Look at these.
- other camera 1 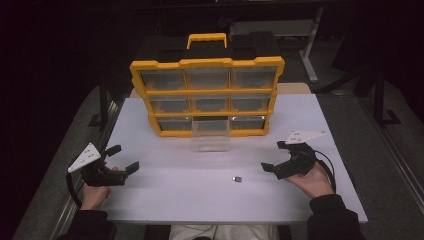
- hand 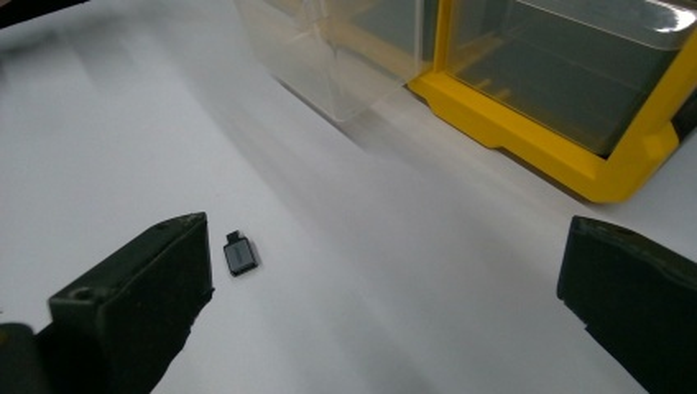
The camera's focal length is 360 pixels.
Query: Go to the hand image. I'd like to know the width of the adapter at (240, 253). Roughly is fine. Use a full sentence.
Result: The adapter at (240, 253) measures 16 mm across.
